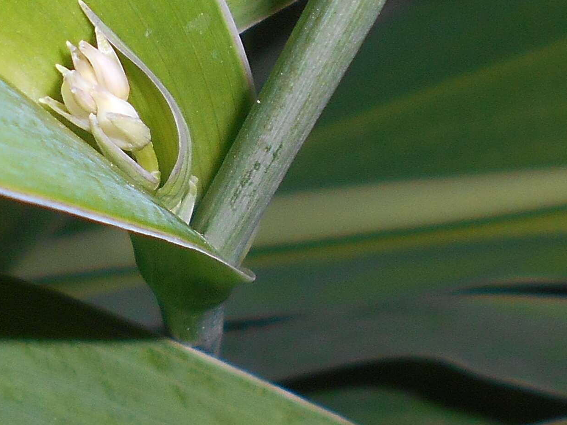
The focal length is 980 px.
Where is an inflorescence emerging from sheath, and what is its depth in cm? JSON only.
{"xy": [119, 118], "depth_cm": 12.0}
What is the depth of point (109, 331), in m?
0.133
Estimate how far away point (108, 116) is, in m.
0.119
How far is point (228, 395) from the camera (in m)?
0.132
